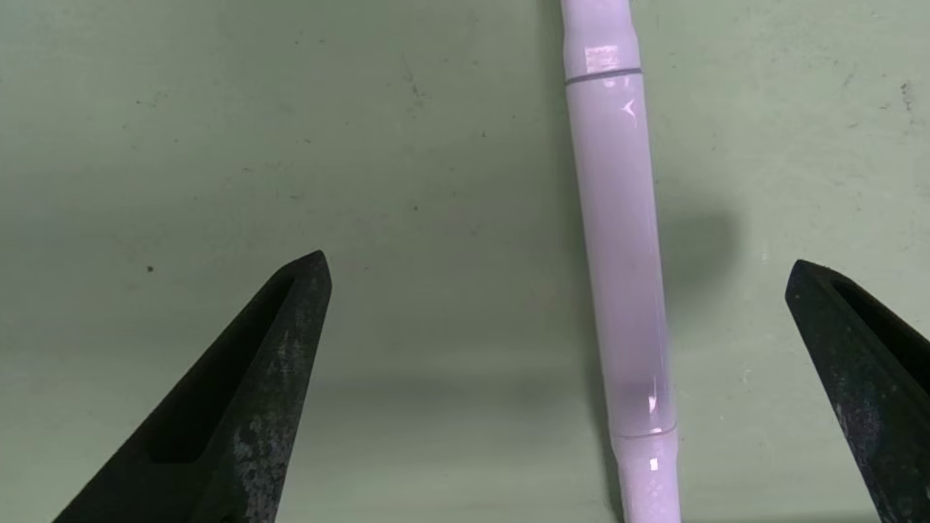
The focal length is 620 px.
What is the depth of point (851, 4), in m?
0.135
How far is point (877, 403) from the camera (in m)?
0.092
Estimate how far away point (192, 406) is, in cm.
8.2
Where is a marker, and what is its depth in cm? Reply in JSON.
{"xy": [620, 261], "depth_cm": 13.7}
